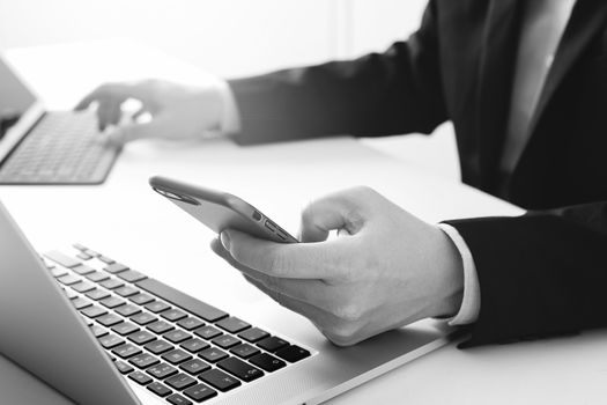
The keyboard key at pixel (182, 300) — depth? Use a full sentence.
In this image, the depth of the keyboard key at pixel (182, 300) is roughly 34.1 in.
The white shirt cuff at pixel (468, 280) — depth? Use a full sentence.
In this image, the depth of the white shirt cuff at pixel (468, 280) is roughly 33.0 in.
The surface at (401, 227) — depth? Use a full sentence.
In this image, the depth of the surface at (401, 227) is roughly 32.1 in.
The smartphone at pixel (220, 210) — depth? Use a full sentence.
In this image, the depth of the smartphone at pixel (220, 210) is roughly 29.8 in.
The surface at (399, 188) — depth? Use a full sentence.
In this image, the depth of the surface at (399, 188) is roughly 43.7 in.
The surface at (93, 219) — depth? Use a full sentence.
In this image, the depth of the surface at (93, 219) is roughly 41.4 in.
